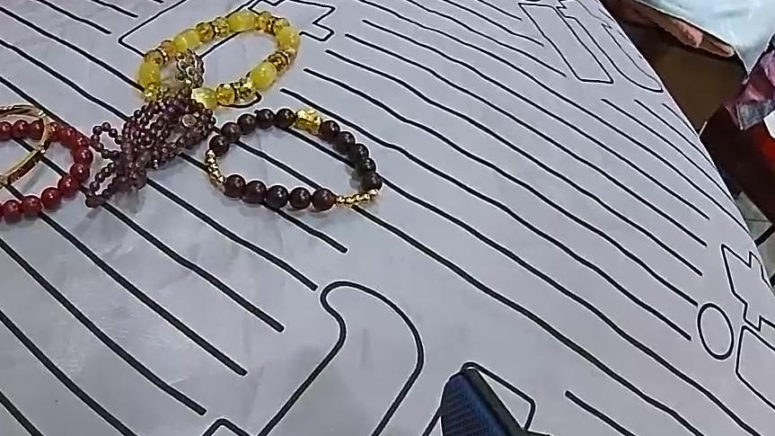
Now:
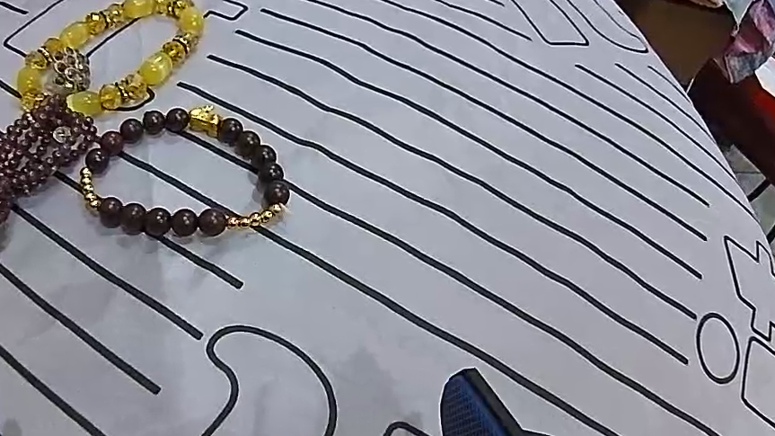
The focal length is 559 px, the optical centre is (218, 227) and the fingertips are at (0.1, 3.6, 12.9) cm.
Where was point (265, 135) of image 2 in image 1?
[358, 136]
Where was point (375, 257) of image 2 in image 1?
[449, 237]
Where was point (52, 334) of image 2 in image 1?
[187, 282]
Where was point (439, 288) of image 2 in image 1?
[499, 264]
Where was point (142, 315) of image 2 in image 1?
[265, 269]
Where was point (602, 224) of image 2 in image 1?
[623, 227]
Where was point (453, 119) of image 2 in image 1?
[504, 135]
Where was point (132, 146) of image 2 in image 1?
[246, 136]
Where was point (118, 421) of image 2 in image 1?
[249, 352]
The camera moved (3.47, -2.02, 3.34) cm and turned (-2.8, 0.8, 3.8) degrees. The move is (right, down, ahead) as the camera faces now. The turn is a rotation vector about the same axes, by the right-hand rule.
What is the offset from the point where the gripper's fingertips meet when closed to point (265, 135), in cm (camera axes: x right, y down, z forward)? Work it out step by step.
In image 1: (358, 136)
Lens distortion: small
Without the rotation = (358, 136) rotated by (2.8, -0.8, -3.8) degrees = (344, 99)
Shift in x = 344 − 265 = 79 px
Pixels from centre = 344 − 218 = 126 px
Depth = (focal length × move right − pixels from centre × move ahead) / shift = (559 × 3.47 − 126 × 3.34) / 79 = (1939.73 − 420.84) / 79 = 1518.89 / 79 = 19.2 cm
Right of the camera = (x − centre x) × depth / focal length = (265 − 218) × 19.2 / 559 = 1.6 cm
Down from the camera = (y − centre y) × depth / focal length = (135 − 227) × 19.2 / 559 = -3.2 cm
From the fingertips = (right, down, depth) − fingertips = (1.6, -3.2, 19.2) − (0.1, 3.6, 12.9) = (1.5, -6.8, 6.3) cm
Between the fingers? no
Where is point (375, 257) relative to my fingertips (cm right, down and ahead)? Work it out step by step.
In image 1: (449, 237)
Lens distortion: too large to triangulate
Estimated depth ≈ 15.8 cm
Right of the camera ≈ 4.6 cm
Down from the camera ≈ 0.9 cm
From the fingertips = (right, down, depth) − fingertips = (4.6, 0.9, 15.8) − (0.1, 3.6, 12.9) = (4.5, -2.7, 2.9) cm
Between the fingers? no
